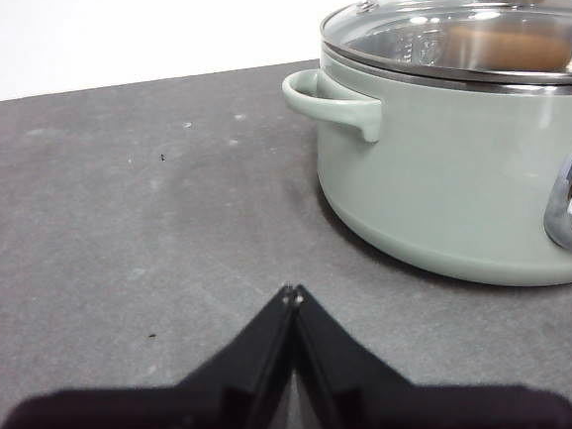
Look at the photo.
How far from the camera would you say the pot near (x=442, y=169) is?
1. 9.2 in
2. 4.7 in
1.
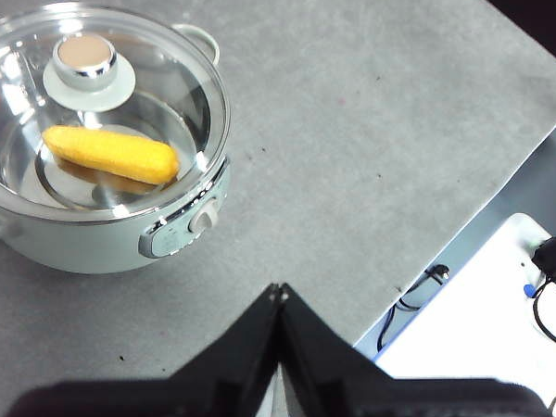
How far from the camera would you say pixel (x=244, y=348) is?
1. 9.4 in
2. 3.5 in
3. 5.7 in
2.
